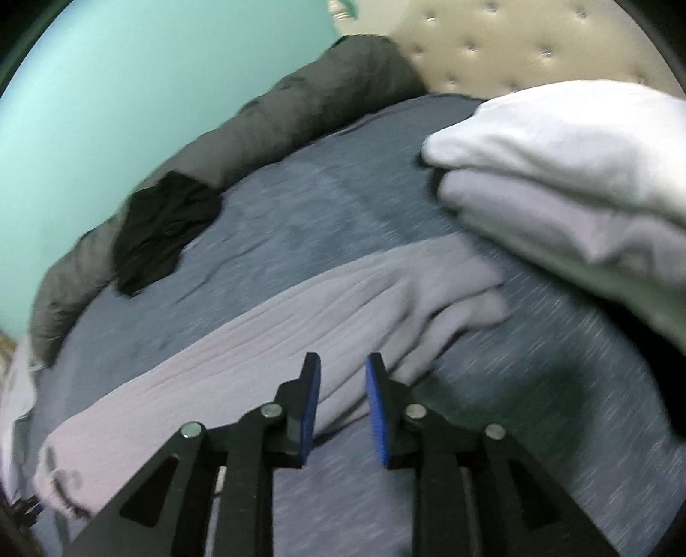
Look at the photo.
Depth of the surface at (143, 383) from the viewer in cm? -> 25.1
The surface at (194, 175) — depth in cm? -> 56.1
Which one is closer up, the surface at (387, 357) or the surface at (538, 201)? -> surface at (538, 201)
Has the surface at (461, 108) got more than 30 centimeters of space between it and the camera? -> Yes.
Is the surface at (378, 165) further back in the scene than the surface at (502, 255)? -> Yes.
